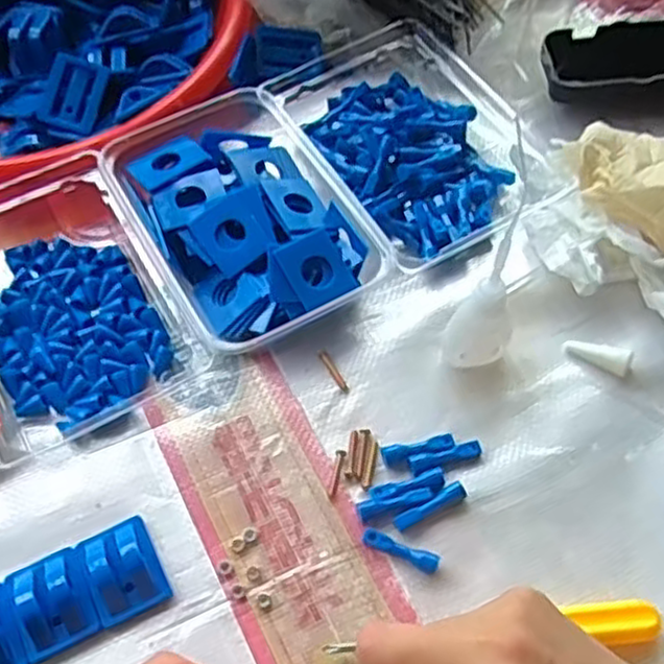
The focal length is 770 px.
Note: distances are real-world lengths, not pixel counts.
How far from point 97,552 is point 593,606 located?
0.228m

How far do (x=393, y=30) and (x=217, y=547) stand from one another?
36.0cm

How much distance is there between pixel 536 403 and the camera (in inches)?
15.77

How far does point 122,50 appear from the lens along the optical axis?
1.674 feet

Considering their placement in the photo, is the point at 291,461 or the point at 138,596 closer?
the point at 138,596

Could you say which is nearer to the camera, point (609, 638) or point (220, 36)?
point (609, 638)

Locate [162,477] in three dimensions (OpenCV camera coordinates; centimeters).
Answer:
(-8.6, 7.4, 38.5)

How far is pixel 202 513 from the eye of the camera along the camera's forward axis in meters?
0.373

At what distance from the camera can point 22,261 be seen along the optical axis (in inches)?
17.99

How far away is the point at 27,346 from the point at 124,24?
23.1 centimetres

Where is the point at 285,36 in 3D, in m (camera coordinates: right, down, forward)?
(-0.031, -0.200, 0.536)

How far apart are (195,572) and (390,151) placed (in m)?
0.268

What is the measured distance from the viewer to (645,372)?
405mm

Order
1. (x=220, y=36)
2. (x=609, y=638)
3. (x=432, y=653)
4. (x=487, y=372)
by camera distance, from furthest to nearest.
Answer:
(x=220, y=36), (x=487, y=372), (x=609, y=638), (x=432, y=653)

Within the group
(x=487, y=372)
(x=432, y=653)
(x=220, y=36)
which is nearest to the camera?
(x=432, y=653)

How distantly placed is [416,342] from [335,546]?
0.402 feet

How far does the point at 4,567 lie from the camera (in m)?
0.358

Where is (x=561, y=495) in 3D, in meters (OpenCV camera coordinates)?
(0.113, 0.080, 0.371)

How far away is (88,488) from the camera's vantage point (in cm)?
38.3

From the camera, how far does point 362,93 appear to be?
1.648 ft

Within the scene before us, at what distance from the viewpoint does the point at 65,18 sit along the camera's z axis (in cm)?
53.5

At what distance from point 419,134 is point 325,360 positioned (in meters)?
0.165

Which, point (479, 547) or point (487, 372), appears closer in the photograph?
point (479, 547)
